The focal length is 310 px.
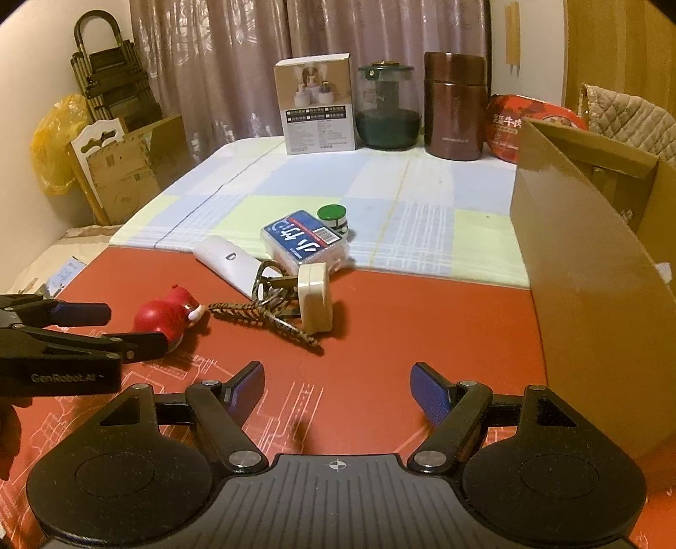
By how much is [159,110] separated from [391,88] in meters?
1.757

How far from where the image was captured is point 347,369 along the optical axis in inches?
8.62

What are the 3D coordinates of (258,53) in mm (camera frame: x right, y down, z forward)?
(-376, -1162, 1183)

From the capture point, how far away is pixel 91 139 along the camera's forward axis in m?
1.001

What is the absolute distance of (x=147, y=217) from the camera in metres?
0.446

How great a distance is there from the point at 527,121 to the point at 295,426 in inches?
13.58

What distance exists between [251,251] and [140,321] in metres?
0.151

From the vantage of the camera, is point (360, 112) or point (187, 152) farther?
point (187, 152)

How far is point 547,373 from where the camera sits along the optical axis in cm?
18.6

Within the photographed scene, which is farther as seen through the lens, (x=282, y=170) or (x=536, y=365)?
(x=282, y=170)

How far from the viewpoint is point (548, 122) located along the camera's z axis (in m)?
0.254

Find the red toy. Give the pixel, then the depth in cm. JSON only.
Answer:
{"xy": [165, 313], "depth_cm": 22.4}

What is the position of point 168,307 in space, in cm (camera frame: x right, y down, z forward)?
(-13.5, 1.2, 22.9)

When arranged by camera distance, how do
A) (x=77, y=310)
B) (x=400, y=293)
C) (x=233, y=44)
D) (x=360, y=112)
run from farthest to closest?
(x=233, y=44), (x=360, y=112), (x=400, y=293), (x=77, y=310)

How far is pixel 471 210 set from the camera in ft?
1.184

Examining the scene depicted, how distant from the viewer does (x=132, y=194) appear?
3.361 feet

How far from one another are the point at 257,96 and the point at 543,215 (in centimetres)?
157.7

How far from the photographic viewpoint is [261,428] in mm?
189

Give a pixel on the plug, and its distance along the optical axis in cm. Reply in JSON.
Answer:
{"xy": [313, 298], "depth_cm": 21.9}

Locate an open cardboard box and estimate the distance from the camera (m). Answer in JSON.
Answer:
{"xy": [592, 262], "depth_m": 0.131}
